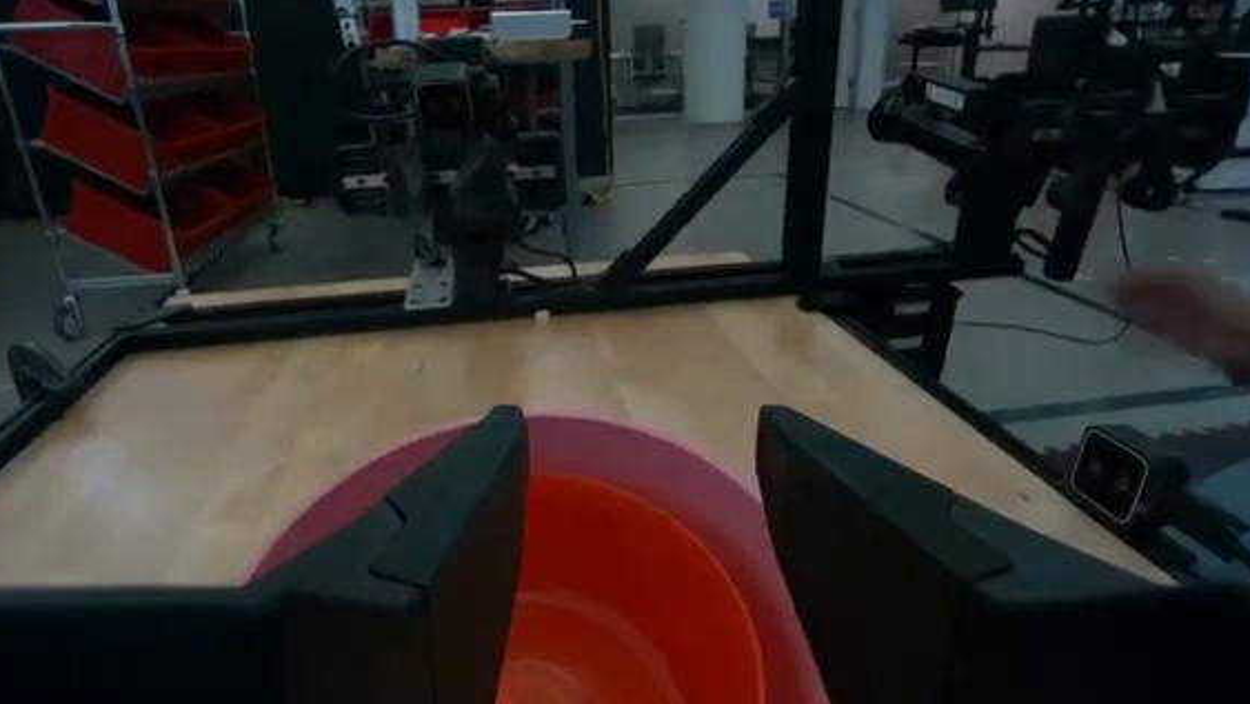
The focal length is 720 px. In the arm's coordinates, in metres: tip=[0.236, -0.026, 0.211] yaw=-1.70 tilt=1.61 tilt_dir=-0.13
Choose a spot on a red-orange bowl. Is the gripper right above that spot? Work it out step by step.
Red-orange bowl: pixel (627, 596)
Going straight down, the gripper lands: below the picture
Gap right in the picture ≈ 0.000 m
Gap up in the picture ≈ 0.110 m
Picture right, in the arm's axes = (cos(yaw), sin(yaw)) = (cos(-1.70), sin(-1.70)) = (-0.129, -0.992)
Picture up, in the arm's axes = (-sin(yaw), cos(yaw)) = (0.992, -0.129)
Move = gap right × picture right + gap up × picture up = 0.000 × (-0.129, -0.992) + 0.110 × (0.992, -0.129) = (0.109, -0.014) m
Goal = tip + move = (0.236, -0.026) + (0.109, -0.014) = (0.345, -0.040) m
Distance to move = √(0.109² + (-0.014)²) = 0.110 m
Lined up (within 0.02 m)? 0.110 ≥ 0.02, so no
